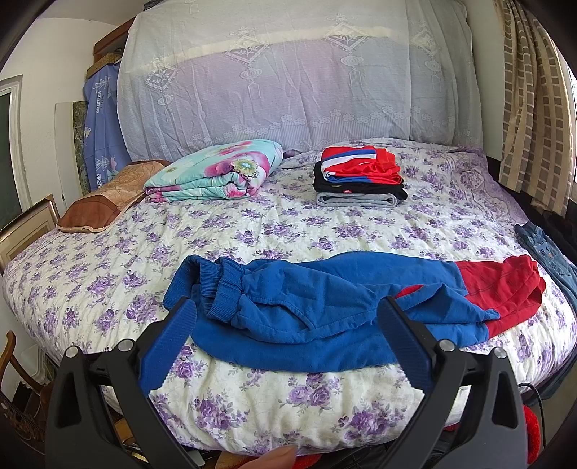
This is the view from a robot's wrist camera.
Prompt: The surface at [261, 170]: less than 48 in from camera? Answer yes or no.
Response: yes

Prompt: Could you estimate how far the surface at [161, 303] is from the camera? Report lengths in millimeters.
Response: 275 mm

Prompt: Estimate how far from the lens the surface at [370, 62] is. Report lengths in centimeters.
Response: 67.5 cm

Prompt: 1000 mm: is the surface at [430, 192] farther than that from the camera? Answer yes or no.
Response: no

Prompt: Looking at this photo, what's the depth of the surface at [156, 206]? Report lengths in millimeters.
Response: 643 mm

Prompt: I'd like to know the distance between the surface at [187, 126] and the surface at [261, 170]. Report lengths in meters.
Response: 0.579 m

